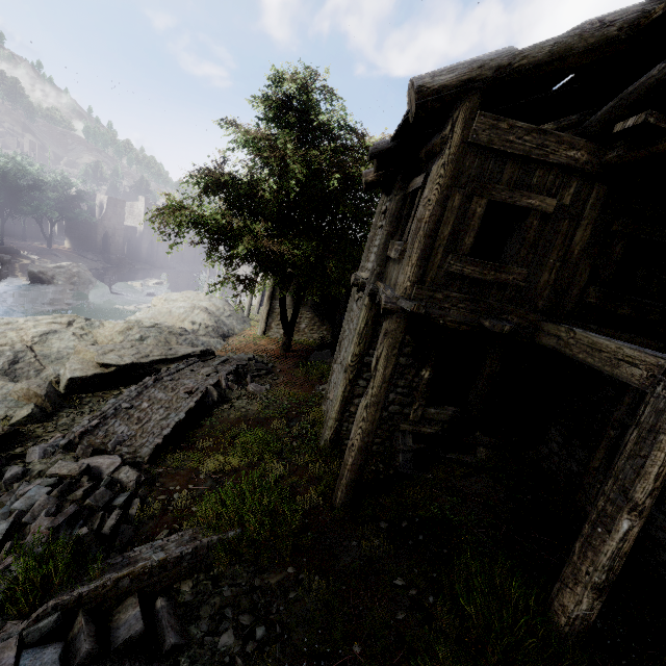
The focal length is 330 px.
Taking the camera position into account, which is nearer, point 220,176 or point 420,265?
point 420,265

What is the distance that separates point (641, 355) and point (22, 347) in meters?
17.8

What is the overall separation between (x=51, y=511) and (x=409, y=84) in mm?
8900

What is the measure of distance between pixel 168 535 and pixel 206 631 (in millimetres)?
1957

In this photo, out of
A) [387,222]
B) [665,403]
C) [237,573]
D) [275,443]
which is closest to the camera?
[665,403]

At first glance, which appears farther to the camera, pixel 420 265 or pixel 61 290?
pixel 61 290

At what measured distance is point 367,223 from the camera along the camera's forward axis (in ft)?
52.7

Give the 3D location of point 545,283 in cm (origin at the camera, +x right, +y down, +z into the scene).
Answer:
(359, -83, 562)

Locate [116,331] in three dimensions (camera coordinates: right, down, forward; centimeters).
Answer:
(-988, -7, 1516)

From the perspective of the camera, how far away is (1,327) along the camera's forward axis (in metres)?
13.1

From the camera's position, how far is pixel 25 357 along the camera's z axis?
1255cm

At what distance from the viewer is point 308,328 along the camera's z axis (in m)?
24.3

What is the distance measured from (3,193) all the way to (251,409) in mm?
50688

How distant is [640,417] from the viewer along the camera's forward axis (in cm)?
364

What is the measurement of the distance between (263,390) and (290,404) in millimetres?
1458

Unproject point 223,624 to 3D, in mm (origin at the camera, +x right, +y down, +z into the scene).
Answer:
(-1409, 3746, 4273)

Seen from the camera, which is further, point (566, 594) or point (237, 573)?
point (237, 573)

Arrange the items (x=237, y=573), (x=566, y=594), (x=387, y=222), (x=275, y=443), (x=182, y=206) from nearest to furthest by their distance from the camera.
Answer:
(x=566, y=594), (x=237, y=573), (x=387, y=222), (x=275, y=443), (x=182, y=206)

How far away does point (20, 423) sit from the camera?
347 inches

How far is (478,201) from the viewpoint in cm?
527

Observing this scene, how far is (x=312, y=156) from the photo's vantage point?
43.4ft

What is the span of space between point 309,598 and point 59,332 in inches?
594

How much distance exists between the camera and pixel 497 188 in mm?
5211
